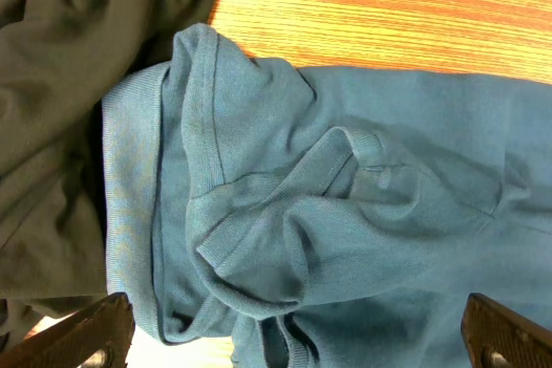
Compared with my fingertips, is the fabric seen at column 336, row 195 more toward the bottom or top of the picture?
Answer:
Top
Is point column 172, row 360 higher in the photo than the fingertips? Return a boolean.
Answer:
False
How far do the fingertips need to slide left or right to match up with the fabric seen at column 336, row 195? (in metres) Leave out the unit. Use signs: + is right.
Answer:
0.025
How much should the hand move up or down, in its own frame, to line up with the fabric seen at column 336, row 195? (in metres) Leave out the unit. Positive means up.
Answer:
-0.038
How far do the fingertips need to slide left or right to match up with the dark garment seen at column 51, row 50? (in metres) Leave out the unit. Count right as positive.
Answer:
-0.150
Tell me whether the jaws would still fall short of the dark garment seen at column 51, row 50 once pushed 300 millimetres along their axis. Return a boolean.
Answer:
False
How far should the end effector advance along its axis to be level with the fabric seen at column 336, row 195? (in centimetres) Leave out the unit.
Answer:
14.4
